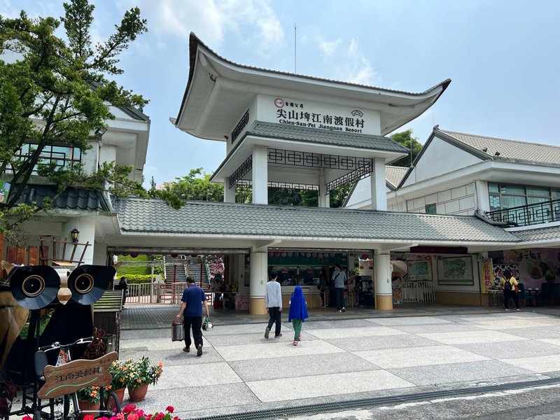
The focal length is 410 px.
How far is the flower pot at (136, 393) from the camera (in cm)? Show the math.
Opposite edges: (127, 389), (147, 389)
Actual size ~ 27.8 cm
Size in the image = 147 - 127 = 20 px
Distance = focal length * actual size / size in the image = 410 * 27.8 / 20 = 569.9 cm
